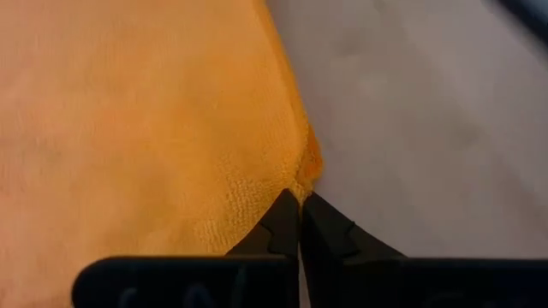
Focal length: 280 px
Prompt: For this image, determine the depth of the spot at (x=9, y=100). I need it in centimeters. Answer in JSON.
Response: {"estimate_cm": 14.1}

Prompt: What depth would a depth sensor at the camera report for the spot at (x=450, y=239) (centimeters)? Answer in JSON.
Response: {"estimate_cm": 11.5}

Prompt: I'd like the distance from the camera to the spot at (x=318, y=174). I need it in centimeters. Answer in JSON.
Response: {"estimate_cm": 12.6}

Prompt: How far is the spot at (x=268, y=24) from where the picture was taken (centimeters)? Answer in JSON.
Response: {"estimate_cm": 15.3}

Prompt: Estimate how far from the lens the spot at (x=328, y=127) is. I need it in centimeters. Answer in JSON.
Response: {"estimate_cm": 13.5}

Prompt: Checking: how far is the spot at (x=268, y=24) from the spot at (x=318, y=174) (centimeters)? Answer in JSON.
Response: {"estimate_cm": 8.9}

Prompt: Depth to the spot at (x=281, y=166), please. I need it in centimeters. Answer in JSON.
Response: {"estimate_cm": 12.3}

